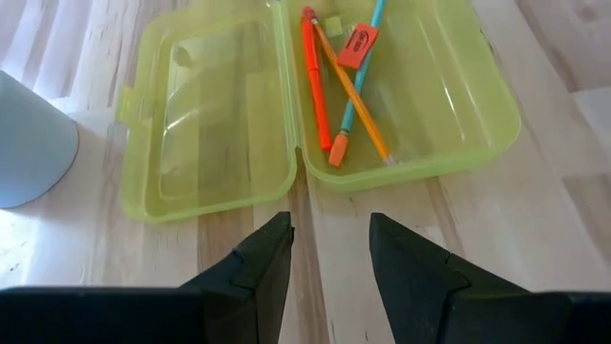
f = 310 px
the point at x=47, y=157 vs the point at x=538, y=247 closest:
the point at x=538, y=247
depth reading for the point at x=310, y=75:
27 centimeters
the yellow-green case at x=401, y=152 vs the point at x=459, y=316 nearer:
the point at x=459, y=316
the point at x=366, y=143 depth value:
25 centimeters
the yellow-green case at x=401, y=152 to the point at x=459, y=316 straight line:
19 centimeters
